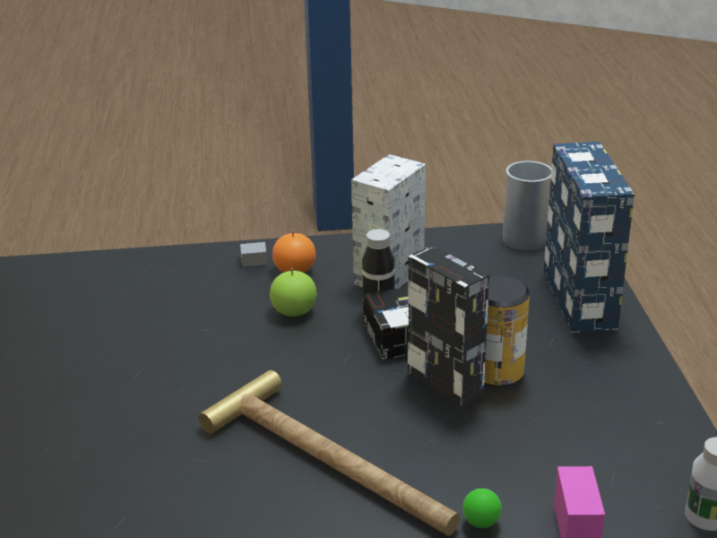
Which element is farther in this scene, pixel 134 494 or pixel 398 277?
pixel 398 277

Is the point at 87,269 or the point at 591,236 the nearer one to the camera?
the point at 591,236

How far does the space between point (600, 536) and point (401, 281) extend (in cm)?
54.7

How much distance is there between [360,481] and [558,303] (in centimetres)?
45.1

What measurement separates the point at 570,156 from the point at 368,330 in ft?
1.139

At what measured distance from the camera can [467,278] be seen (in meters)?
1.252

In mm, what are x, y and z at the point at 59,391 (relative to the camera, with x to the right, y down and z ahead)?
(-367, 150, 1365)

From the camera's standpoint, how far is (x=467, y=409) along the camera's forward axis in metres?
1.319

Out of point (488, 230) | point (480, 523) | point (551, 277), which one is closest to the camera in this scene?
point (480, 523)

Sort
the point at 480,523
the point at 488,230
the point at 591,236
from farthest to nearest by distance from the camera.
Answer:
the point at 488,230 > the point at 591,236 > the point at 480,523

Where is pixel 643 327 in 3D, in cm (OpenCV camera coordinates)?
(37.5, 7.7, 146.1)

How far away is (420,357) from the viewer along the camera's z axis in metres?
1.351

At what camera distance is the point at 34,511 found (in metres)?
1.183

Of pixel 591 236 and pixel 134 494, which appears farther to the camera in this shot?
pixel 591 236

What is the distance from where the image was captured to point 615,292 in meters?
1.426

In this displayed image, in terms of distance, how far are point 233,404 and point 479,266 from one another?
47.2 cm

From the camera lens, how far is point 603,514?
1089 millimetres

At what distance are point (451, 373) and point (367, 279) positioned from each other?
207 mm

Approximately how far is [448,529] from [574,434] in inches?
8.87

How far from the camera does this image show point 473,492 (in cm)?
114.1

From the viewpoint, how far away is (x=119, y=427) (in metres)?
1.303

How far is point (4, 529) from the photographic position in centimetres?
116.1

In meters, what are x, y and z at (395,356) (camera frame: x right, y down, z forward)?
(0.047, 0.111, 1.411)
